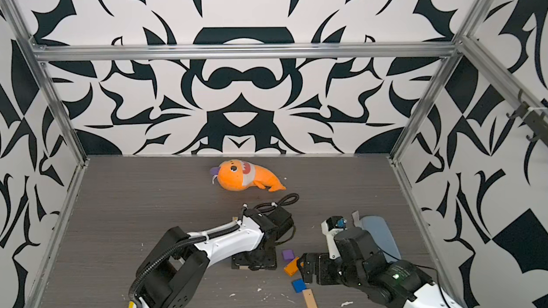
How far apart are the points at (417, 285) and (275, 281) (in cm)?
44.2
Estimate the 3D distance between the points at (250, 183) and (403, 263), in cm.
59.0
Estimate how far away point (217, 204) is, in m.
1.105
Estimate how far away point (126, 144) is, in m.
1.241
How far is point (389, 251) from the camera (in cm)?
95.9
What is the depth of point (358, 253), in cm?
60.4
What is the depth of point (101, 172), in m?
1.244
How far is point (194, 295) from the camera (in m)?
0.584
